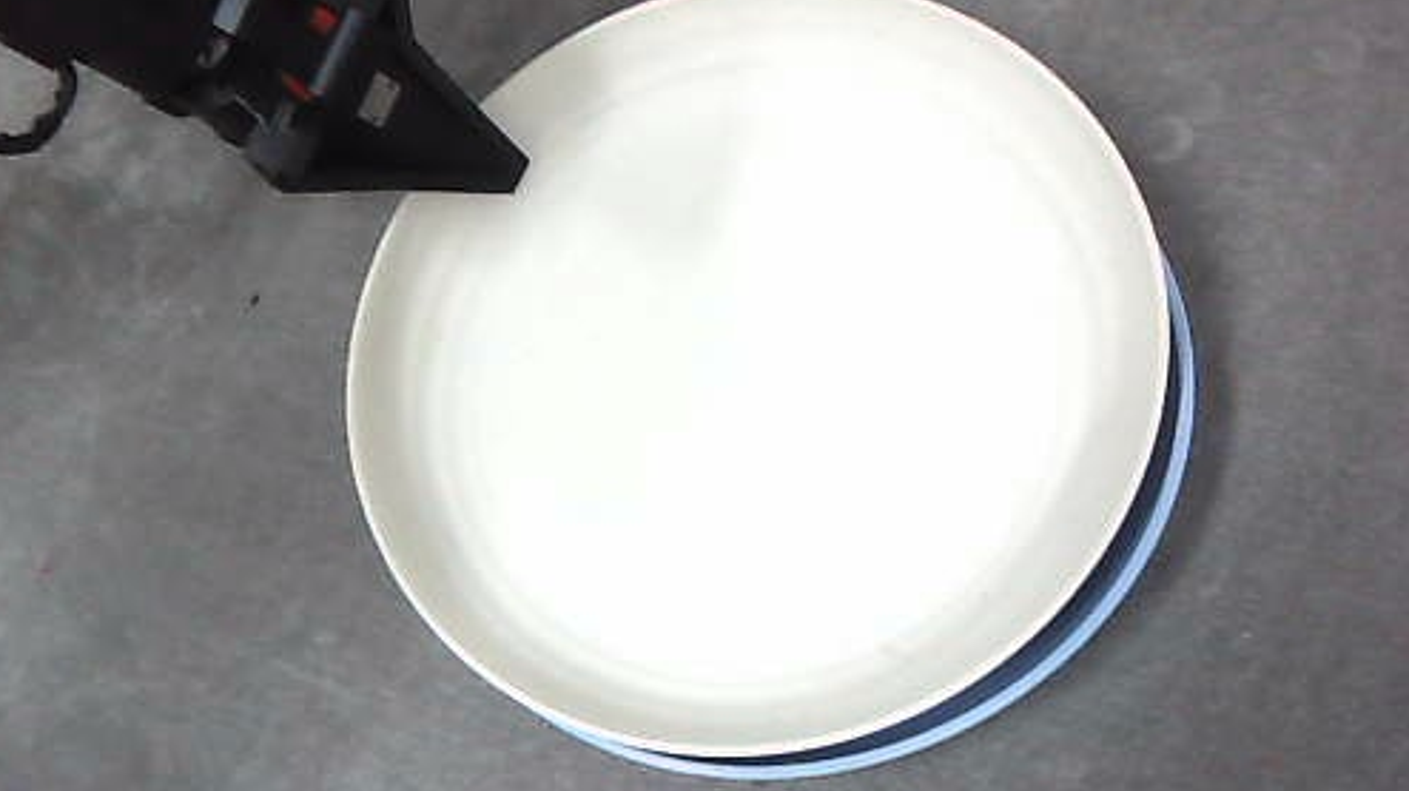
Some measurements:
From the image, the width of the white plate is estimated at 21 cm.
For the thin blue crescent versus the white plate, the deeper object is the white plate.
